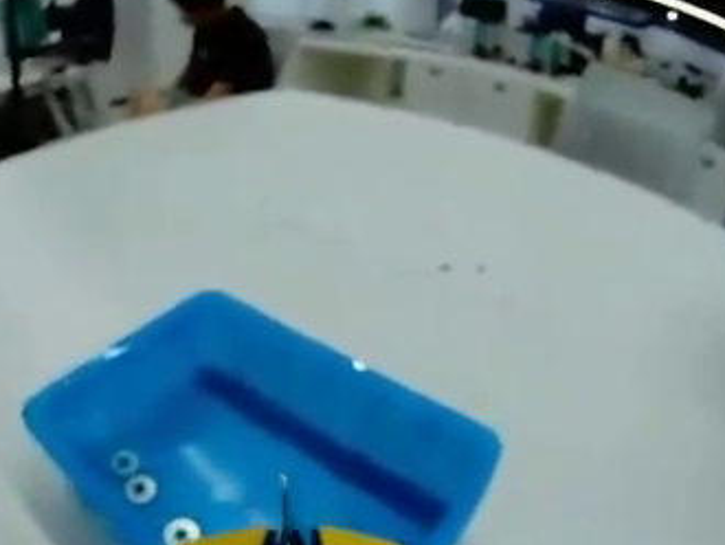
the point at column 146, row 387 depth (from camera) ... 21 cm
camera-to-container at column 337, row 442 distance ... 22 cm
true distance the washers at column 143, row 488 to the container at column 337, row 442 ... 10 cm
